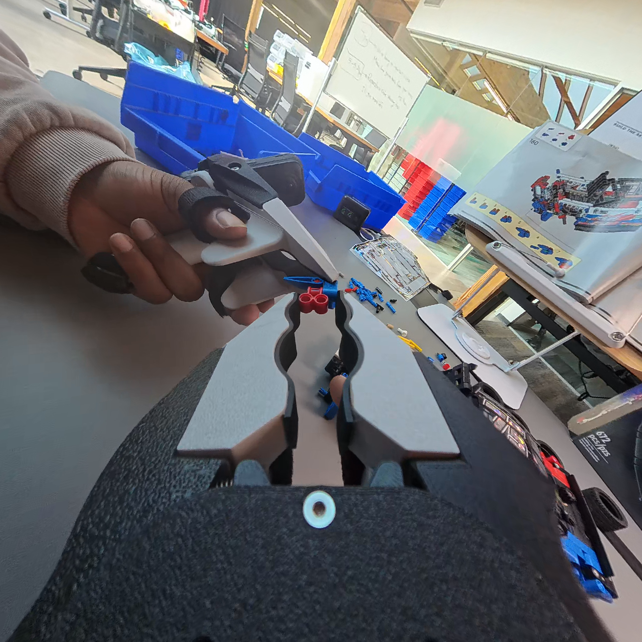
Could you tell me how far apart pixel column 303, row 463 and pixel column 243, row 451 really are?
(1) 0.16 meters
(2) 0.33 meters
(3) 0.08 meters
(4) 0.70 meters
1
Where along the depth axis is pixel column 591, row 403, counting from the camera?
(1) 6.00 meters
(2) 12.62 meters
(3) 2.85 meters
3
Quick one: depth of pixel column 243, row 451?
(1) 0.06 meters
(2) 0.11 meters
1
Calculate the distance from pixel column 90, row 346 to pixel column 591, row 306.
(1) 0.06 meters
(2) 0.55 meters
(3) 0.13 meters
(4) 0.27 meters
2
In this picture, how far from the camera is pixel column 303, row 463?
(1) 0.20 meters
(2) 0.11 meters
1
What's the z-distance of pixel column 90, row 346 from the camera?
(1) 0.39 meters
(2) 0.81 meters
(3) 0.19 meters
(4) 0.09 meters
3
